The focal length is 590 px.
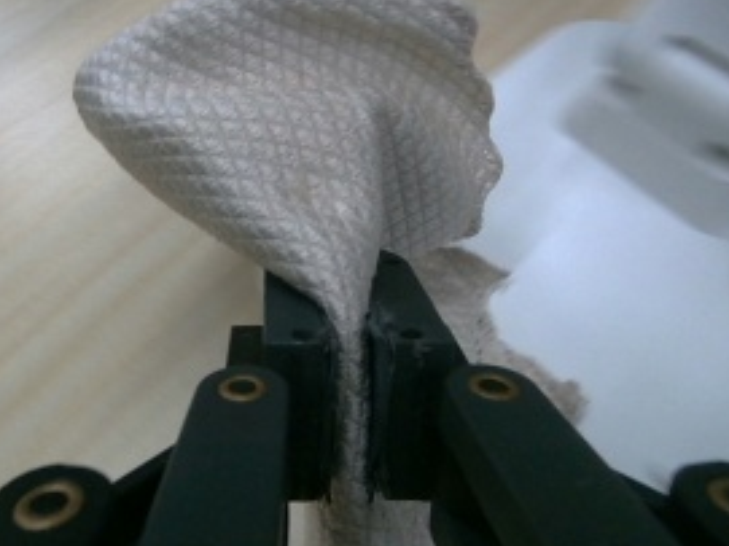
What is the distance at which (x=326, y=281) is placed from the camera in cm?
8.8

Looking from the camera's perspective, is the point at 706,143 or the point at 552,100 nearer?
the point at 706,143

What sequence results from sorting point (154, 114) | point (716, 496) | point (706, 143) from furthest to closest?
point (706, 143)
point (154, 114)
point (716, 496)

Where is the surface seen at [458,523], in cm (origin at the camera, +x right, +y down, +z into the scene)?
(1.1, 2.9, 7.1)

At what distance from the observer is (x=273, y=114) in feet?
0.297

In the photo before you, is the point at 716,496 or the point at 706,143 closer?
the point at 716,496

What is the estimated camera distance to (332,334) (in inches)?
3.34

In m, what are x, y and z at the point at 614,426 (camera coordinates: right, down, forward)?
(0.049, 0.030, 0.125)

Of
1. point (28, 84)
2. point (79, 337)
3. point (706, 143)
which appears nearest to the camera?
point (706, 143)

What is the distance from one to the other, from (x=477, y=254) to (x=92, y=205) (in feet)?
0.383

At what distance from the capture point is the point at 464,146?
0.108m

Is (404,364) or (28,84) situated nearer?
(404,364)

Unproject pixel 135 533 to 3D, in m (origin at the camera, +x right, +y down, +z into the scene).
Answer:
(-0.025, 0.028, 0.061)

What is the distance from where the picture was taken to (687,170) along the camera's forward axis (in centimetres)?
14.0

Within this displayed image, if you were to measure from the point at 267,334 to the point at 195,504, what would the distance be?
0.029 metres

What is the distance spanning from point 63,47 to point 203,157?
0.163m

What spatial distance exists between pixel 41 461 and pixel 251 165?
0.105 meters

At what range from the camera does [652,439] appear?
0.123 metres

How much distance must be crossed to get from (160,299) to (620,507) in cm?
13.0

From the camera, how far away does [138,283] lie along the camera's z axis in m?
0.160

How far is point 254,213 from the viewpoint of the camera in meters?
0.088

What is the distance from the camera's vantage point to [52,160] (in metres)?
0.181

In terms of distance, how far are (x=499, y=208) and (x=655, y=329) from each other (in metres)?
0.042
